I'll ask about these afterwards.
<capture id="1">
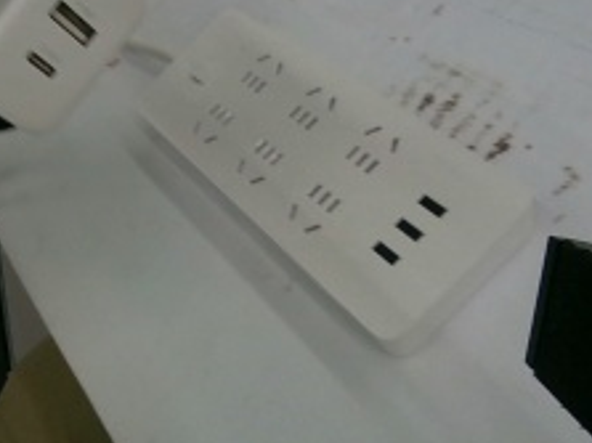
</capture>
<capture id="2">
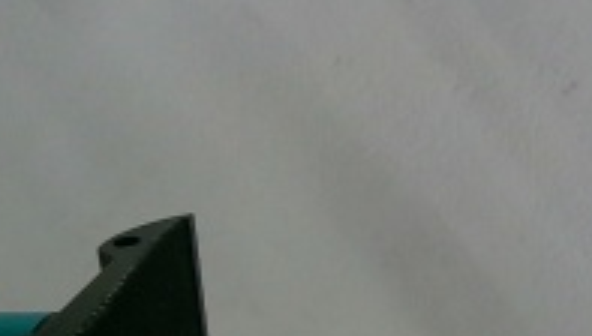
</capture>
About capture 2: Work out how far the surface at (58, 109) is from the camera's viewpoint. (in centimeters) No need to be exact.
roughly 23 cm

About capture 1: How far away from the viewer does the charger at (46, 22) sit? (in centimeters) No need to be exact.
roughly 13 cm

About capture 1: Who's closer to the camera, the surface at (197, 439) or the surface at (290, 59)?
the surface at (197, 439)

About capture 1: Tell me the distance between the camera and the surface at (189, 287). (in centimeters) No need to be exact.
roughly 31 cm

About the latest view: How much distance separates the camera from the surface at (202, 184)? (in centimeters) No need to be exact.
roughly 22 cm

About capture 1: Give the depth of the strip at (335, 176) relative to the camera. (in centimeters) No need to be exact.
roughly 28 cm

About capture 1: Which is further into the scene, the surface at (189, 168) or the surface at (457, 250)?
the surface at (189, 168)

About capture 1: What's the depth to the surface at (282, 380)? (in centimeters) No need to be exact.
roughly 27 cm

